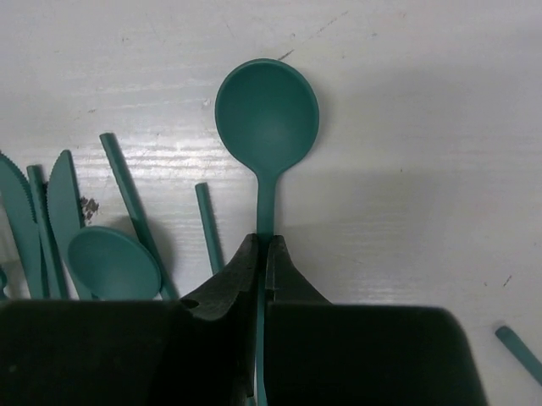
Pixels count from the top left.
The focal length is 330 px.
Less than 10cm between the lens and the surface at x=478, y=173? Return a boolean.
False
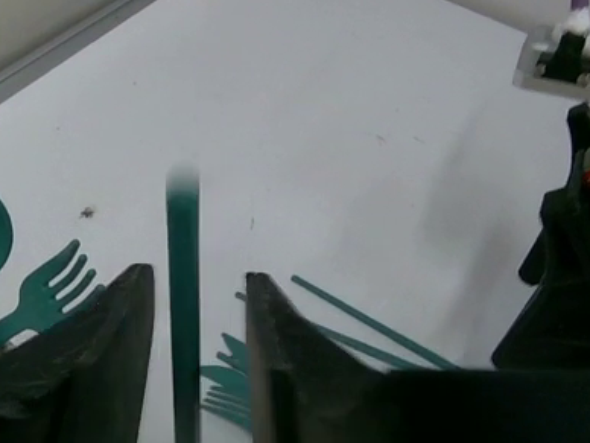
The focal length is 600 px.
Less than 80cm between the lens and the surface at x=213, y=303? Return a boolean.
True
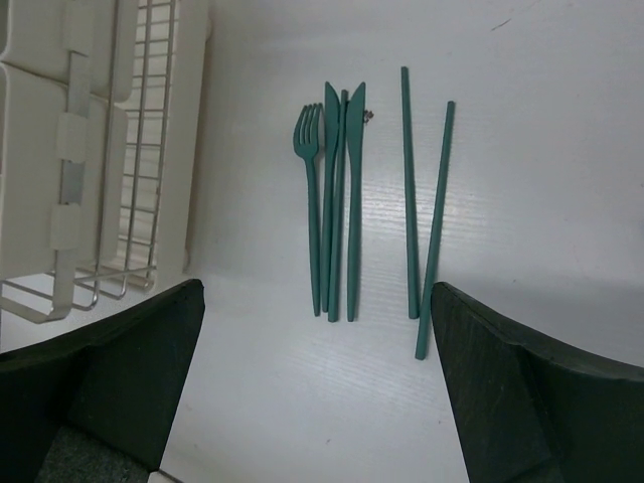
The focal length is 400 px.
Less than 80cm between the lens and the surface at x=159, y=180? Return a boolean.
True
